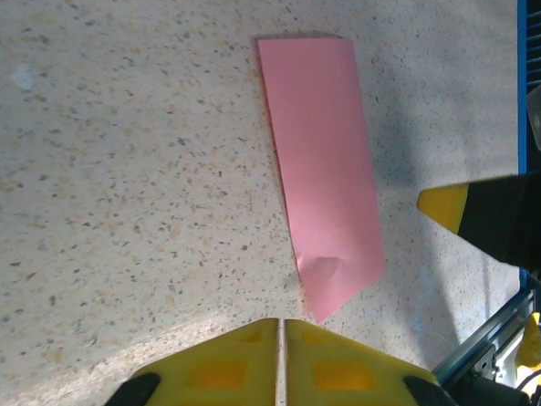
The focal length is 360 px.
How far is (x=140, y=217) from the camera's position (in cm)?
18.0

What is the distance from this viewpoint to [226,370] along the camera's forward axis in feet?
0.236

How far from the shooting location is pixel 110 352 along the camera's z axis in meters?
0.172

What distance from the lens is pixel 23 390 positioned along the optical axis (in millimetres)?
150

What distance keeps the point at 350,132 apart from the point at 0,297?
0.244 metres

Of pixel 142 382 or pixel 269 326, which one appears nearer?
pixel 142 382

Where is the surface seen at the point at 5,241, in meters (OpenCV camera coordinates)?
(-0.108, 0.016, 0.145)

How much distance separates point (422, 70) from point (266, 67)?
21.0cm

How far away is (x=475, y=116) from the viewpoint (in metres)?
0.447

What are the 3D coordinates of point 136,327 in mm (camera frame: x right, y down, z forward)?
(-68, 63, 180)

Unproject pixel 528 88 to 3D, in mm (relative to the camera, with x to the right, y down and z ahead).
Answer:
(433, -191, 584)

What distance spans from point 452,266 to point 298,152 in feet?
0.916

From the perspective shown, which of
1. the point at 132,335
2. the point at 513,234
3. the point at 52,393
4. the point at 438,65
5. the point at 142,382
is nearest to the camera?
the point at 142,382

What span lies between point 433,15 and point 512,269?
418 mm

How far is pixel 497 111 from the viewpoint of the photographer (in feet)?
1.635

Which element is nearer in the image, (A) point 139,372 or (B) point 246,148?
(A) point 139,372

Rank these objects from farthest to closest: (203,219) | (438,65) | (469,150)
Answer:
(469,150) → (438,65) → (203,219)

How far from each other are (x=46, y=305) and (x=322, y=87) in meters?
0.217

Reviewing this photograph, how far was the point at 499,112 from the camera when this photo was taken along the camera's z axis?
50.1 cm

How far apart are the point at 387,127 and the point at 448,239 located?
0.566 ft

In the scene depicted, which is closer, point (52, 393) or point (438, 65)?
point (52, 393)

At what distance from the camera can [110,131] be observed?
0.558 feet

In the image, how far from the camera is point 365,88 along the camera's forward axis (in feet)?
0.973
